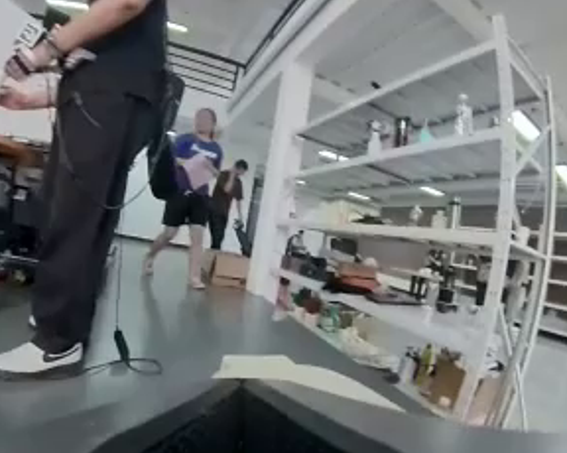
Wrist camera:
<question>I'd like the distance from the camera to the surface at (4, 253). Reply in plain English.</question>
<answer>In camera coordinates, the surface at (4, 253) has a depth of 125.2 cm.</answer>
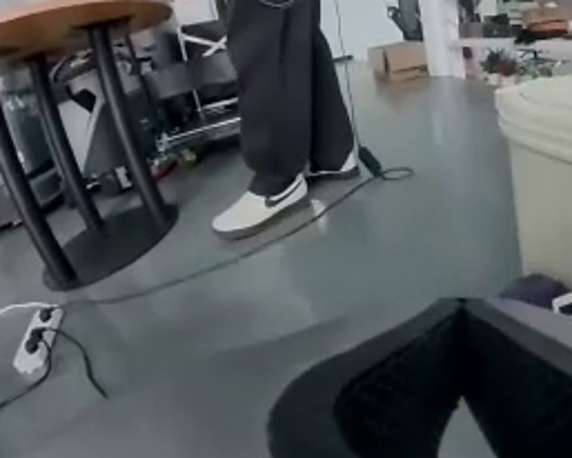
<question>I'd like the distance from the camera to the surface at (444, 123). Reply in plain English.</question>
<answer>In camera coordinates, the surface at (444, 123) has a depth of 141.3 cm.</answer>
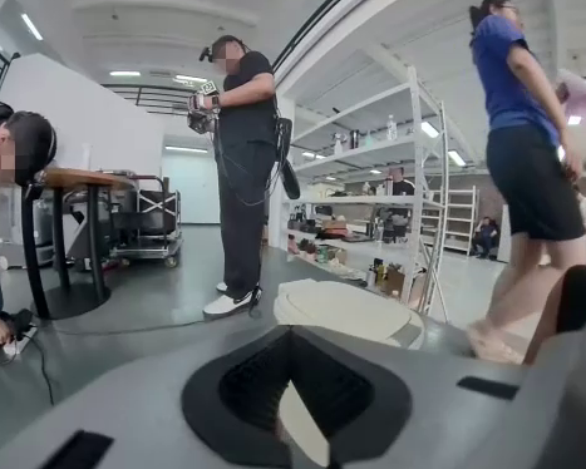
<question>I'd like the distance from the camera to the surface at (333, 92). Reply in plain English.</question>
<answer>In camera coordinates, the surface at (333, 92) has a depth of 262.4 cm.</answer>
